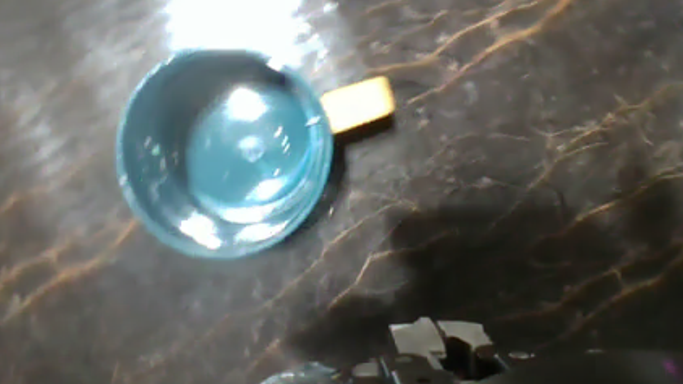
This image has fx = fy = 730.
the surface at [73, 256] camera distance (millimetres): 373
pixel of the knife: No knife visible
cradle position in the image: Not visible
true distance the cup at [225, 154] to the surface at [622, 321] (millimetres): 220
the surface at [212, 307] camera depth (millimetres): 377
